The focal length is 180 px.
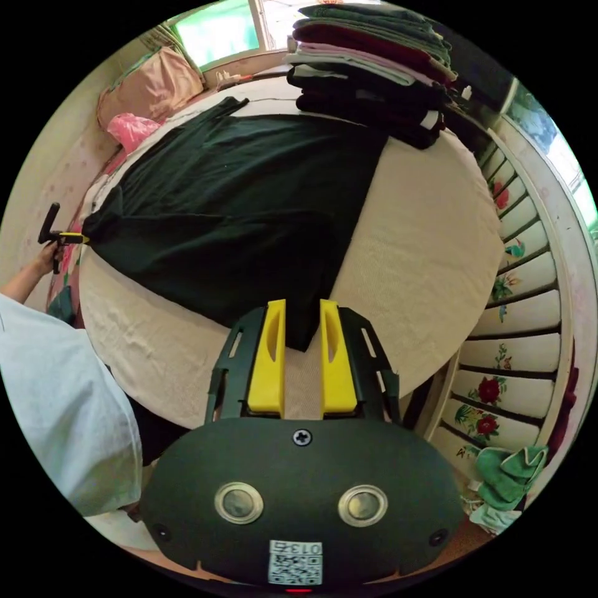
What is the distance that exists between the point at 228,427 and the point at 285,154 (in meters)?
0.32

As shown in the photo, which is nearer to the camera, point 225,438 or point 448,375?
point 225,438

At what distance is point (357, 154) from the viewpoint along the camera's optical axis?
202 mm

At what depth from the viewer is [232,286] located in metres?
0.18

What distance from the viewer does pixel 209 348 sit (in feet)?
0.56

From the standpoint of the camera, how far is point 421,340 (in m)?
0.16

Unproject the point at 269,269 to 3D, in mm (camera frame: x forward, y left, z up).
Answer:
(177, 32, 38)

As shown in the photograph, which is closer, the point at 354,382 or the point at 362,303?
the point at 354,382

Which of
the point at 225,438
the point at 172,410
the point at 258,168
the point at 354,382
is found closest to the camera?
the point at 225,438

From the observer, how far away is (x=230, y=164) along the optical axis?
0.21m

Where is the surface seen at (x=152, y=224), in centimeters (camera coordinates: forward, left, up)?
(21.1, 24.7, 13.5)

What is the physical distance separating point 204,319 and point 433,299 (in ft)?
0.85

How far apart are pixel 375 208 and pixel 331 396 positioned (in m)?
0.22

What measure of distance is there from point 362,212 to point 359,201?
1.5 cm

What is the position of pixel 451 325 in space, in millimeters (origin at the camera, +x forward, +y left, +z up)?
(156, -176, -23)

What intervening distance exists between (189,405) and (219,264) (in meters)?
0.17

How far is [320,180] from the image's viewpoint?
195mm

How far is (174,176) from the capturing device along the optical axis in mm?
230

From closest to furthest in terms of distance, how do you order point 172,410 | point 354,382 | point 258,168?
point 354,382
point 172,410
point 258,168

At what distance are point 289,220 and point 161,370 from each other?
0.808 feet

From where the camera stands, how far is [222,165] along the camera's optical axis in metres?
0.22

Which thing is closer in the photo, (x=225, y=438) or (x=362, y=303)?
(x=225, y=438)

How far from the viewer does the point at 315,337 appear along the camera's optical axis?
166 millimetres
